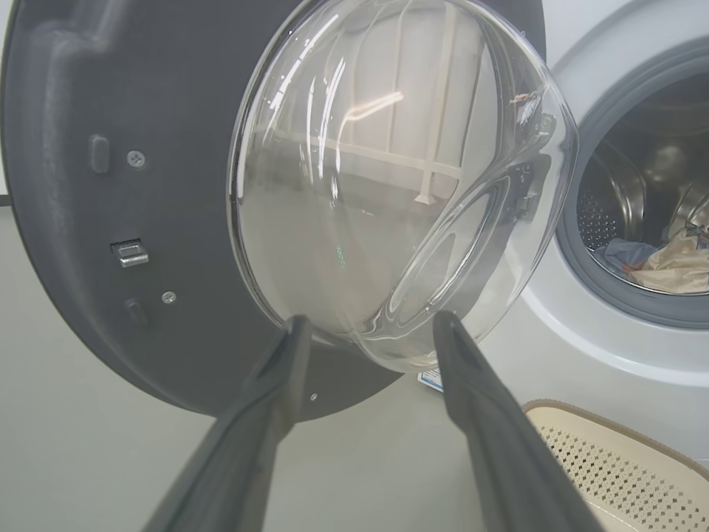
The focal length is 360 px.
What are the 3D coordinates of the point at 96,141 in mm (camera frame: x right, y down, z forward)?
(-110, -53, 161)

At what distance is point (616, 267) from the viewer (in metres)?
0.59

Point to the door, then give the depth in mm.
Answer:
(131, 222), 182 mm

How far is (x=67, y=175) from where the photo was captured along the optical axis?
16.1 cm

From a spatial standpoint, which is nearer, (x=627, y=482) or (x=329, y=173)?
(x=329, y=173)

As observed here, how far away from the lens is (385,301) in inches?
9.51

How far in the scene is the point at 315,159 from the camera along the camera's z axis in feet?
0.68

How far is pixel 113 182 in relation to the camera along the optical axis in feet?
0.56

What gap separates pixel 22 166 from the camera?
0.512 feet

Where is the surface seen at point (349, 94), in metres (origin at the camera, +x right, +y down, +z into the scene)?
(-0.002, -0.094, 0.202)

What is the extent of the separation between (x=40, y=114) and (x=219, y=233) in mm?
89

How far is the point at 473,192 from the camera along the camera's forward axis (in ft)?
0.83

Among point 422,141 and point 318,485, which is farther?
point 318,485

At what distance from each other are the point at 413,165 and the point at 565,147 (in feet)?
0.54

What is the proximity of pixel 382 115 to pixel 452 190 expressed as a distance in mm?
70

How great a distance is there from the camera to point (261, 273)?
0.23m

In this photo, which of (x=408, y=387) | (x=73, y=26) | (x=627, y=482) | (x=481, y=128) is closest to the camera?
(x=73, y=26)
